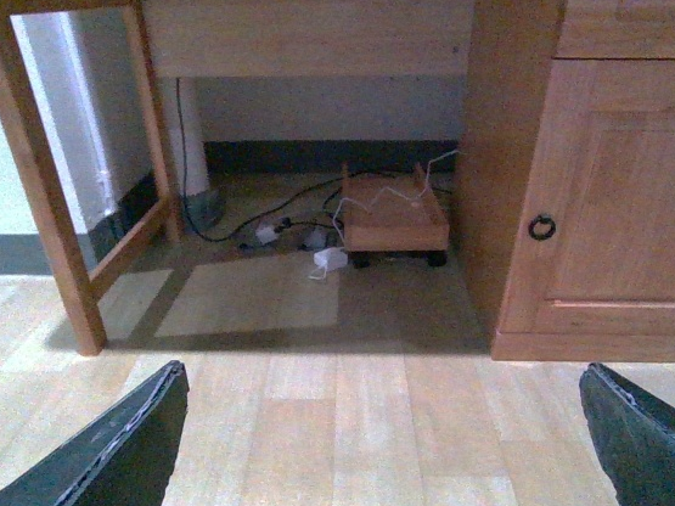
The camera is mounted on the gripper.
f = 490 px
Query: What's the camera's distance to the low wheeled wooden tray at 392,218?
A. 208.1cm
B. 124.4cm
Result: B
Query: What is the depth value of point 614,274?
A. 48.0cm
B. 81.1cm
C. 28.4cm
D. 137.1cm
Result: B
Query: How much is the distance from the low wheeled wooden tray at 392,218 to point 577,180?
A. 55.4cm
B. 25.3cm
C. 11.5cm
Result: A
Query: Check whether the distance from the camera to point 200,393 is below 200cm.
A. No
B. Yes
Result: B
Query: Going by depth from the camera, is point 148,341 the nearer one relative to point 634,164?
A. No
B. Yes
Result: A
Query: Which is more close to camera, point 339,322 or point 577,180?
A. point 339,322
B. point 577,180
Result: B
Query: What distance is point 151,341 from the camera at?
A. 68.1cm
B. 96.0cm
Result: B
